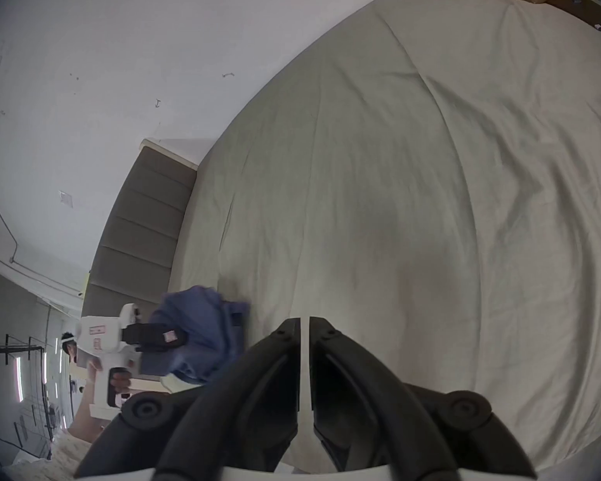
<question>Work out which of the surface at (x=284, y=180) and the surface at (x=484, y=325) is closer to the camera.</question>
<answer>The surface at (x=484, y=325)</answer>
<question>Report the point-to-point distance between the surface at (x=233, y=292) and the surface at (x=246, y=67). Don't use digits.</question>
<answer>Ninety-two centimetres</answer>
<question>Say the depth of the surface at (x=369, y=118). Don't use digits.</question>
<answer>Thirty centimetres</answer>
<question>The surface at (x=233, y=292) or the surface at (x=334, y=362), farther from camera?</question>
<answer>The surface at (x=233, y=292)</answer>
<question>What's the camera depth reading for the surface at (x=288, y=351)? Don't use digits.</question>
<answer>Eight centimetres</answer>
